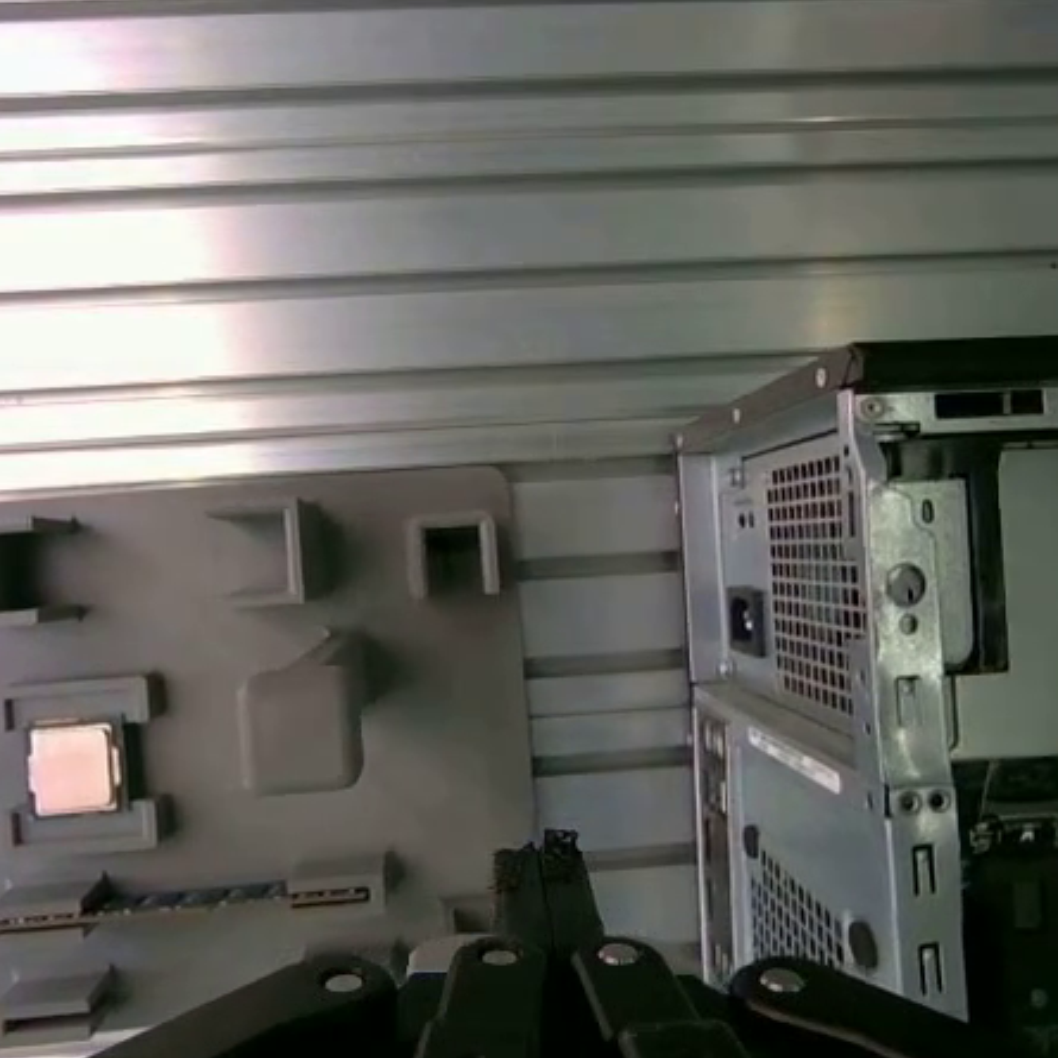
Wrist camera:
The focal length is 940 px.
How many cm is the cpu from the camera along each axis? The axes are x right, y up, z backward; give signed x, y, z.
(-15.5, -9.4, -35.1)

